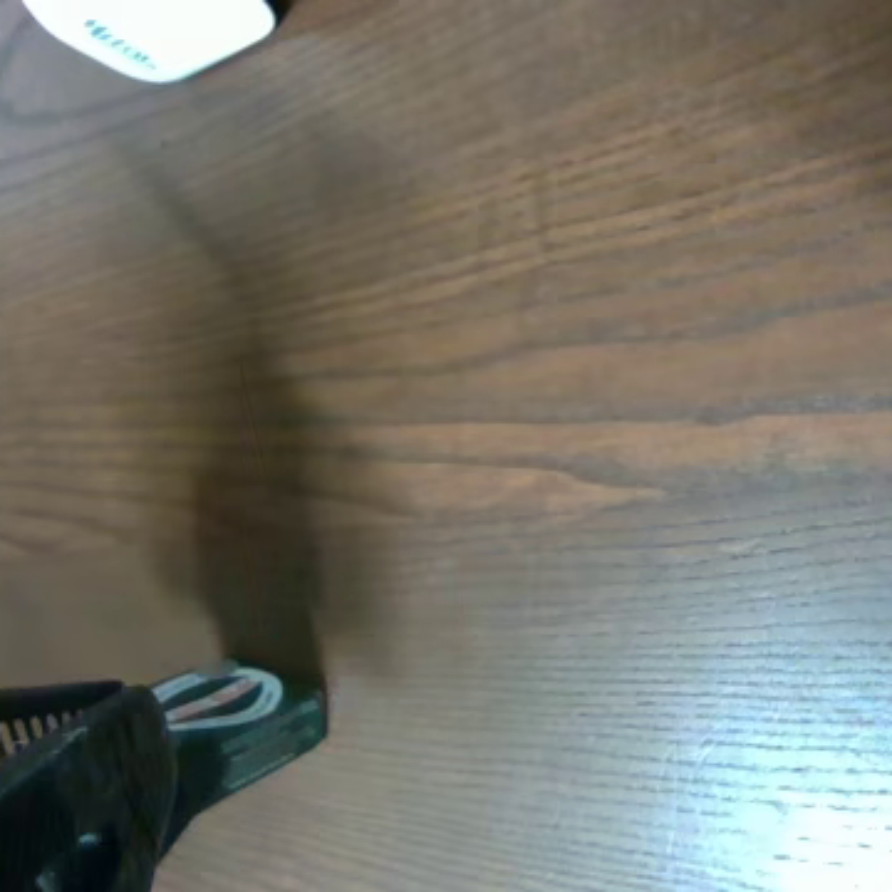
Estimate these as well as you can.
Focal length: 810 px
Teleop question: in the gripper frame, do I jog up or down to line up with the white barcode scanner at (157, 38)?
up

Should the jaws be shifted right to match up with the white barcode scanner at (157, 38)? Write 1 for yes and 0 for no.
0

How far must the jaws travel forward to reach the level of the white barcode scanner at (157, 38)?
around 285 mm

